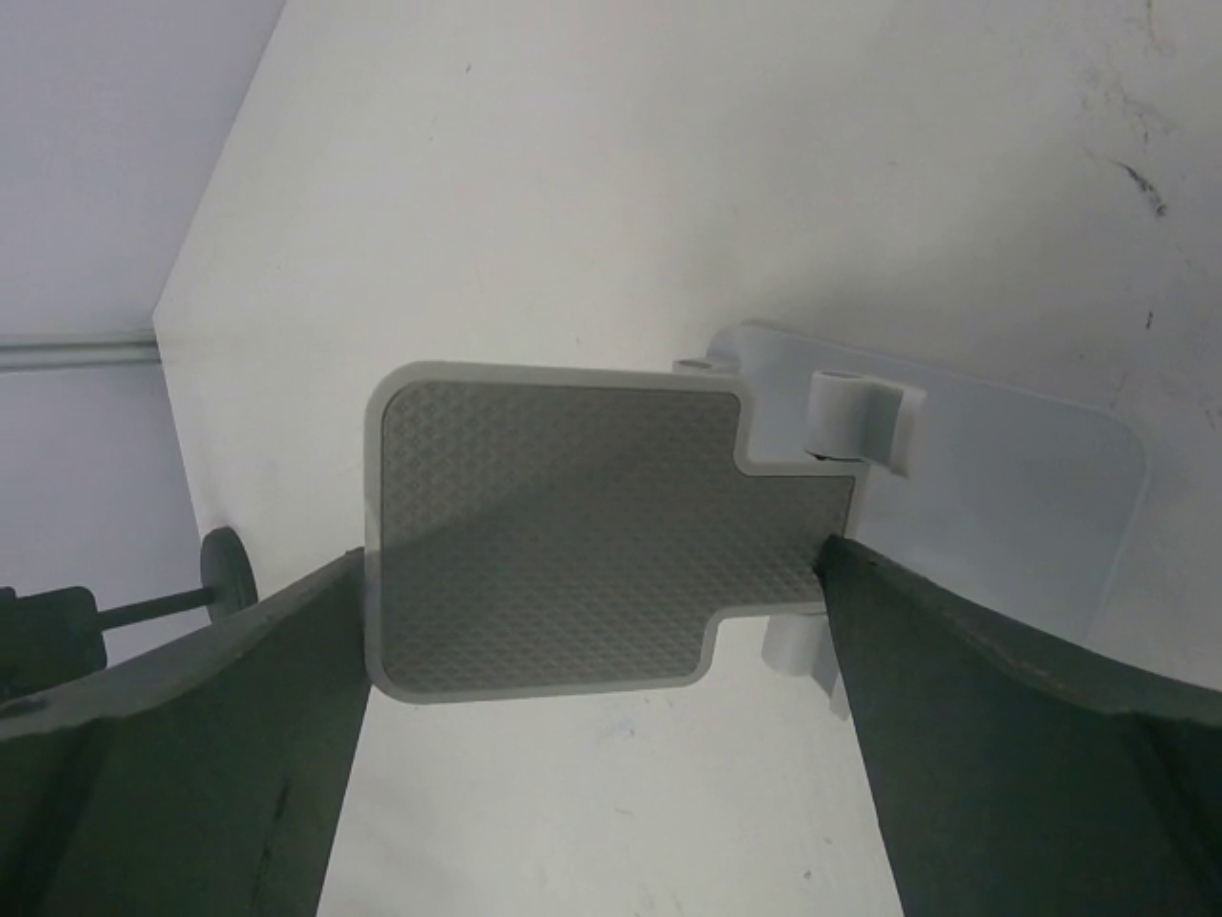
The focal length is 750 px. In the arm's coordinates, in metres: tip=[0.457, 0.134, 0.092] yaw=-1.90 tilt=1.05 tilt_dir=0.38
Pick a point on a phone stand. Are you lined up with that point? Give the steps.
Phone stand: pixel (545, 535)
Spot straight below the gripper: (606, 556)
Error right in the image: about 0.002 m
Error up in the image: about 0.008 m
Image right, in the arm's axes = (cos(yaw), sin(yaw)) = (cos(-1.90), sin(-1.90)) = (-0.323, -0.946)
Image up, in the arm's axes = (-sin(yaw), cos(yaw)) = (0.946, -0.323)
Move = error right * image right + error up * image up = 0.002 * (-0.323, -0.946) + 0.008 * (0.946, -0.323) = (0.007, -0.004) m
New position = tip + move = (0.457, 0.134) + (0.007, -0.004) = (0.464, 0.130) m
Length of the move = sqrt(0.007^2 + (-0.004)^2) = 0.008 m
Lined up (within 0.02 m)? 0.008 < 0.02, so yes
